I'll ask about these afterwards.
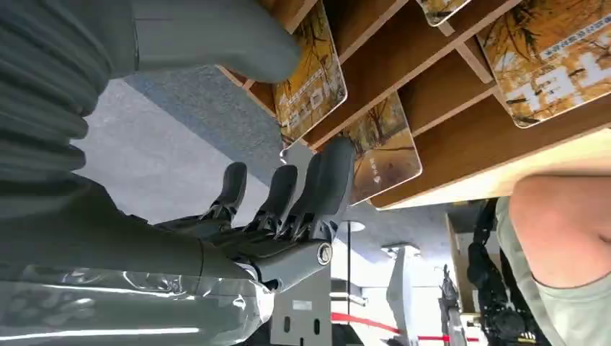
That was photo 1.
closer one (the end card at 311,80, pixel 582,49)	Pixel 582,49.
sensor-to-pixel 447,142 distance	0.170 m.
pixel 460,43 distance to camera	0.120 m.
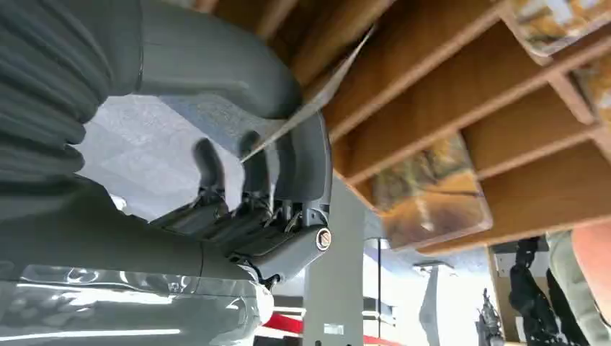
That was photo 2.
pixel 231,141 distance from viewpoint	1.666 m.
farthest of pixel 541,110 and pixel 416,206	Pixel 416,206.
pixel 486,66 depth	0.124 m.
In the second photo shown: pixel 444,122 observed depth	0.132 m.
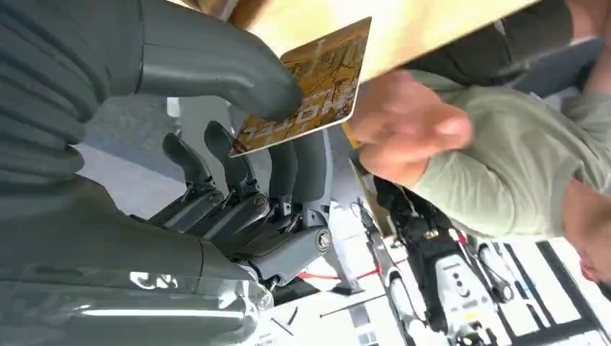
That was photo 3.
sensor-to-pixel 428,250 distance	1.755 m.
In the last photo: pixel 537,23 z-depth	0.636 m.
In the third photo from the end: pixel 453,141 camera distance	0.167 m.
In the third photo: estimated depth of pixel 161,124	1.599 m.
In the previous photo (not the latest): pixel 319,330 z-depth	0.992 m.
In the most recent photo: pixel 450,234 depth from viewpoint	1.802 m.
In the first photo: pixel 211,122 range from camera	1.605 m.
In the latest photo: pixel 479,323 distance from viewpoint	1.528 m.
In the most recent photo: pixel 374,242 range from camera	1.931 m.
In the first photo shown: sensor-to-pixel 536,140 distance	0.132 m.
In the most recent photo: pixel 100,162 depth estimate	1.720 m.
